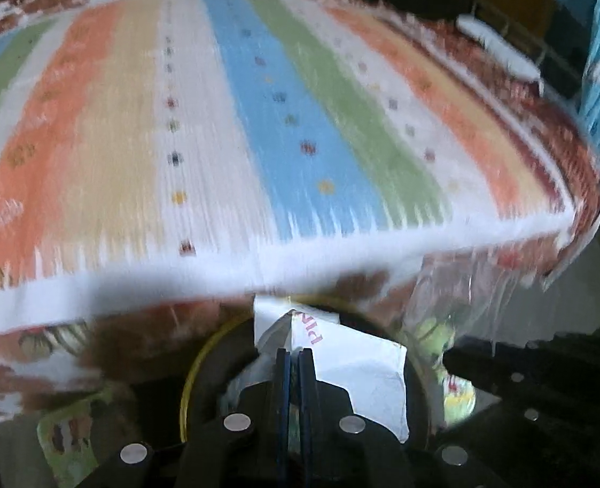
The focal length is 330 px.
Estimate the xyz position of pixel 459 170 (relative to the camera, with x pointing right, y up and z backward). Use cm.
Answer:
(23.0, 11.2, -43.1)

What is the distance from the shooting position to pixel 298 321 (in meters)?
0.137

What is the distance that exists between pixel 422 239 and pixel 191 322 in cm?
25.9

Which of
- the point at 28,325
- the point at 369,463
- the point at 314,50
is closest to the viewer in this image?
the point at 369,463

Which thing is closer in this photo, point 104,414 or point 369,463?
point 369,463

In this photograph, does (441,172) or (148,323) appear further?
(441,172)

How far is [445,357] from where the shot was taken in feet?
0.534

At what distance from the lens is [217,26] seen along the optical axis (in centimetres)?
53.4

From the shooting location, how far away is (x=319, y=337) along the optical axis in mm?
136

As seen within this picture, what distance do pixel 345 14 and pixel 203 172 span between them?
0.774 metres

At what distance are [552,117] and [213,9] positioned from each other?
919 millimetres

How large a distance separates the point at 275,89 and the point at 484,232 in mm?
352

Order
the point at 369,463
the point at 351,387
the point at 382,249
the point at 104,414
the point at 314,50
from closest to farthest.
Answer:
the point at 369,463 < the point at 351,387 < the point at 382,249 < the point at 104,414 < the point at 314,50

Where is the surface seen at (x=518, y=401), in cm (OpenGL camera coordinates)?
(10.1, -6.8, -11.3)

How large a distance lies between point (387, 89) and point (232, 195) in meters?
0.378

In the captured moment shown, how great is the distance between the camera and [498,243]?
0.429m

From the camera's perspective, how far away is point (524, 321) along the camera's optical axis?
1.031 m

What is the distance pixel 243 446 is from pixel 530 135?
2.709 ft

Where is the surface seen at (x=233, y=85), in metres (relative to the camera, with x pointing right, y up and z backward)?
(-0.091, 0.223, -0.417)

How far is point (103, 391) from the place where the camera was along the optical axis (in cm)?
42.6

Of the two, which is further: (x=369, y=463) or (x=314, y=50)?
(x=314, y=50)

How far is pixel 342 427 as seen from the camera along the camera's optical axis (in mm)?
71

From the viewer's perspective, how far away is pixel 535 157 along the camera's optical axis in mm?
548
